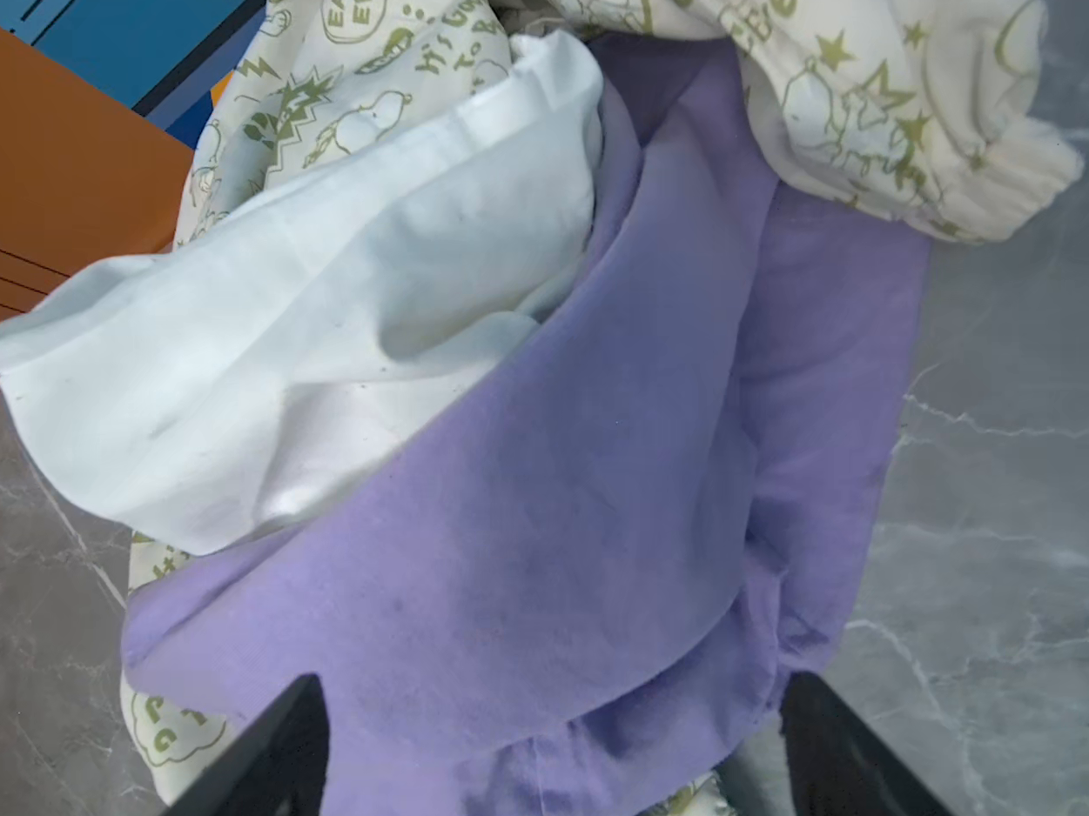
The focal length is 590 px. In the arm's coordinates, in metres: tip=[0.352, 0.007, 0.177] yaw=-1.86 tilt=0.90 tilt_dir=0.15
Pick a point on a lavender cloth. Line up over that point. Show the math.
Lavender cloth: at (565, 596)
Spot straight below the gripper: (691, 648)
Error right in the picture ~ -0.022 m
Error up in the picture ~ 0.013 m
Picture right, in the arm's axes = (cos(yaw), sin(yaw)) = (cos(-1.86), sin(-1.86)) = (-0.285, -0.958)
Picture up, in the arm's axes = (-sin(yaw), cos(yaw)) = (0.958, -0.285)
Move = error right * picture right + error up * picture up = -0.022 * (-0.285, -0.958) + 0.013 * (0.958, -0.285) = (0.019, 0.017) m
New position = tip + move = (0.352, 0.007) + (0.019, 0.017) = (0.371, 0.024) m
Distance to move = sqrt(0.019**2 + 0.017**2) = 0.025 m
Lined up to begin with (within 0.02 m)? 0.025 >= 0.02, so no
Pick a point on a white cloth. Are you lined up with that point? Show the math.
White cloth: at (217, 378)
Spot straight below the gripper: (691, 648)
Error right in the picture ~ -0.090 m
Error up in the picture ~ 0.063 m
Picture right, in the arm's axes = (cos(yaw), sin(yaw)) = (cos(-1.86), sin(-1.86)) = (-0.285, -0.958)
Picture up, in the arm's axes = (-sin(yaw), cos(yaw)) = (0.958, -0.285)
Move = error right * picture right + error up * picture up = -0.090 * (-0.285, -0.958) + 0.063 * (0.958, -0.285) = (0.086, 0.068) m
New position = tip + move = (0.352, 0.007) + (0.086, 0.068) = (0.438, 0.075) m
Distance to move = sqrt(0.086**2 + 0.068**2) = 0.110 m
Lined up (within 0.02 m)? 0.110 >= 0.02, so no
